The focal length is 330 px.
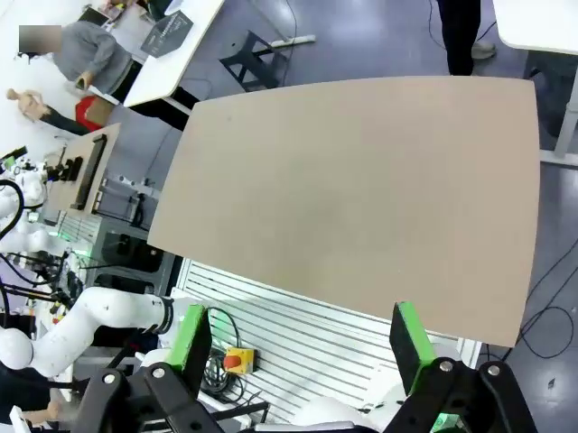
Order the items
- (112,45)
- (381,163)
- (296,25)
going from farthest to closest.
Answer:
(296,25) → (112,45) → (381,163)

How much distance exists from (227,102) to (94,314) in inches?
33.45

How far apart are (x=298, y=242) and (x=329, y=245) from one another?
0.085 m

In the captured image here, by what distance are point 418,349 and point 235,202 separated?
0.887 m

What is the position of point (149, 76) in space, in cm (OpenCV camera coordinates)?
(-82.9, -85.6, 165.5)

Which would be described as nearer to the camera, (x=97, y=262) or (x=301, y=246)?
(x=301, y=246)

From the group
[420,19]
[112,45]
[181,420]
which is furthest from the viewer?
[420,19]

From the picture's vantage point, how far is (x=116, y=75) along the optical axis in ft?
5.953

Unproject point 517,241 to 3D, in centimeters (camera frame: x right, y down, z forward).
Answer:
(44.3, 3.7, 53.3)

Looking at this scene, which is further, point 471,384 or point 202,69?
point 202,69

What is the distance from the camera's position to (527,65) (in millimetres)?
1106

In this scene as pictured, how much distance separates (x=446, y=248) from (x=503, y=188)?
17.7cm

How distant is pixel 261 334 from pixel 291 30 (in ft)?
8.216

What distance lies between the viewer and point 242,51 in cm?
205.0

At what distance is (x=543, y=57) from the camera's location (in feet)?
3.107

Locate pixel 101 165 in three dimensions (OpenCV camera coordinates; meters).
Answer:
(-1.114, -0.334, 1.677)

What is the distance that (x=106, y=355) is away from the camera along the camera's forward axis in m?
2.186

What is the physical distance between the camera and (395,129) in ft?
2.440

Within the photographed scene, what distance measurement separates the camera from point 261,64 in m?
2.188

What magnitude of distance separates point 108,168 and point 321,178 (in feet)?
13.028

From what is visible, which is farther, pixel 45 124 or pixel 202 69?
pixel 45 124

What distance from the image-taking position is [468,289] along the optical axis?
56.6cm

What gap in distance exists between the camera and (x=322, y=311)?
0.868 m
